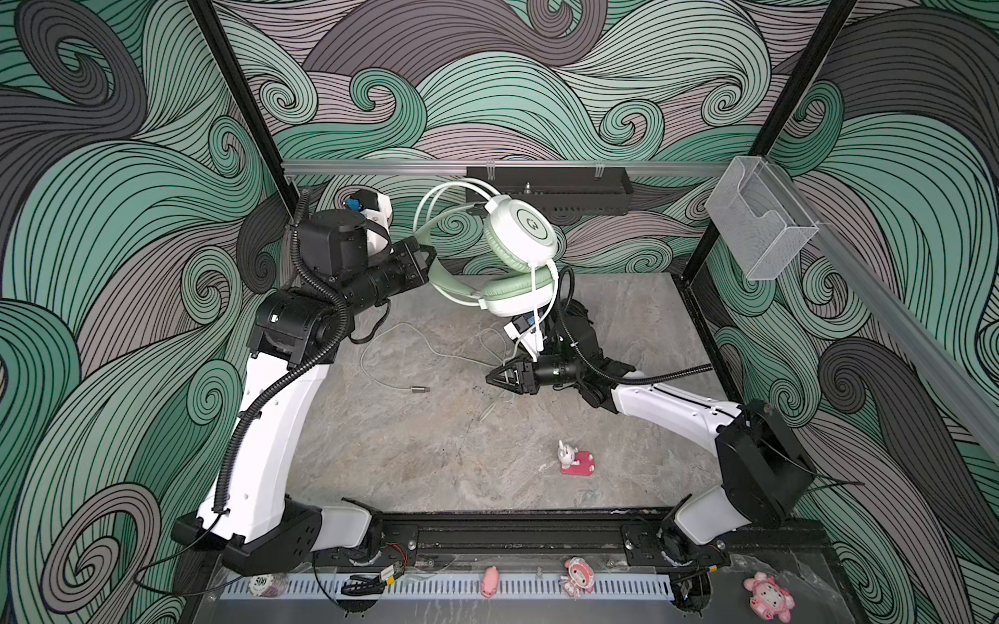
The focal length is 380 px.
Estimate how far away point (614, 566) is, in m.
0.727
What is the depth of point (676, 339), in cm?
109.4
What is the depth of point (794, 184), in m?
0.855
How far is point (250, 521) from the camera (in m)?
0.362
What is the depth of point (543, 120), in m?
0.913
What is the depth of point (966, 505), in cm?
54.5
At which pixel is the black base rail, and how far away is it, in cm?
(442, 535), 77.5 cm
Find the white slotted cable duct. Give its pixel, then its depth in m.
(301, 586), 0.707 m
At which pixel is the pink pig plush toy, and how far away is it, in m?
(765, 589), 0.672 m
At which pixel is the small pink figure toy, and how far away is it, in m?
(490, 580), 0.698 m
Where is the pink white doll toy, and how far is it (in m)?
(578, 579), 0.685 m
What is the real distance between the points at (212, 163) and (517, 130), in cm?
66.6
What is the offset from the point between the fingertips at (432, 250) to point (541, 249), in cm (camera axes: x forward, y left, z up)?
-13.5, -15.8, -1.9
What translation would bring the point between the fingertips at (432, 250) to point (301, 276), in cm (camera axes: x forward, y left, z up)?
-18.9, 11.5, -5.7
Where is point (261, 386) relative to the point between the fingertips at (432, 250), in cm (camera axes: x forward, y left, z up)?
-23.4, 13.1, -17.0
